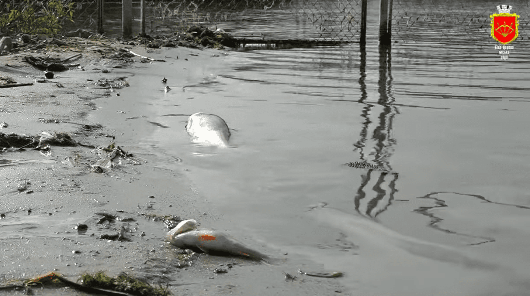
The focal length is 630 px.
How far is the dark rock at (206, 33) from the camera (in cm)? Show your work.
Edges: (199, 35), (214, 35)
Real size ≈ 36.0 cm
Apparent size = 214 − 199 = 15 px
Distance from the camera = focal length × real size / apparent size = 630 × 36.0 / 15 = 1512.0 cm
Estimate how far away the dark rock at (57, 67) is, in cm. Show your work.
Edges: (46, 67), (68, 67)
Real size ≈ 33.2 cm
Apparent size = 68 − 46 = 22 px
Distance from the camera = focal length × real size / apparent size = 630 × 33.2 / 22 = 950.7 cm
